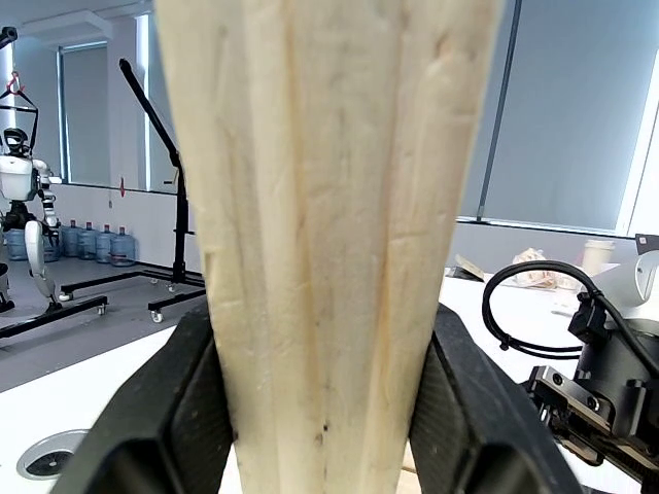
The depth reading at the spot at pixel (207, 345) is 65 mm.
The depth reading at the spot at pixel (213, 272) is 57 mm.
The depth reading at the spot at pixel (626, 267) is 216 mm.
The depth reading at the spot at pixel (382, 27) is 43 mm.
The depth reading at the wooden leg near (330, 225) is 53 mm.
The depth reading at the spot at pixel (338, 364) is 63 mm.
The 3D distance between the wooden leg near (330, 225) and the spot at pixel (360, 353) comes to 27 mm.
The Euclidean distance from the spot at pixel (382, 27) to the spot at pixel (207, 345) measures 63 mm.
